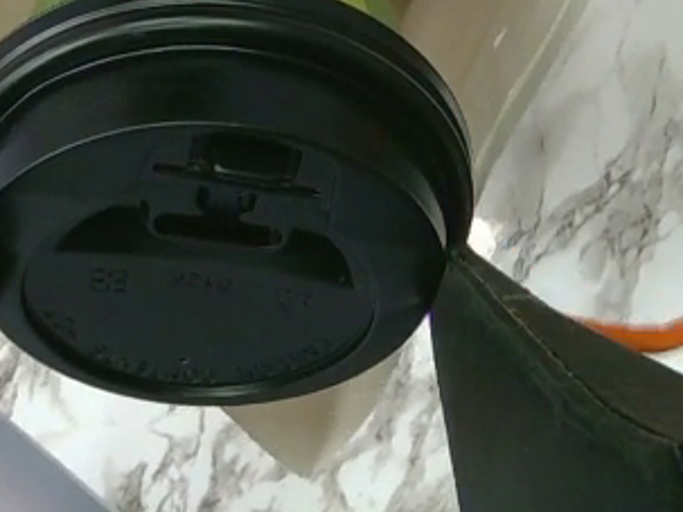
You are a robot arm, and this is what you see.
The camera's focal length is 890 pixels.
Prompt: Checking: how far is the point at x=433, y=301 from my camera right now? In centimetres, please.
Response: 15.0 centimetres.

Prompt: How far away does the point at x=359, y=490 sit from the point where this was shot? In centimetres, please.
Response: 50.6 centimetres.

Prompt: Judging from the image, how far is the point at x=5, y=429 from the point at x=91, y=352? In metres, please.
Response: 0.504 metres.

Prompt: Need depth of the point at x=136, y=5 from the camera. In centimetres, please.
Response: 11.6 centimetres.

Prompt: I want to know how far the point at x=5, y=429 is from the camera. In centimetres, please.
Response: 60.3 centimetres.

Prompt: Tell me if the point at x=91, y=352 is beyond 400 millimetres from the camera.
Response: No.

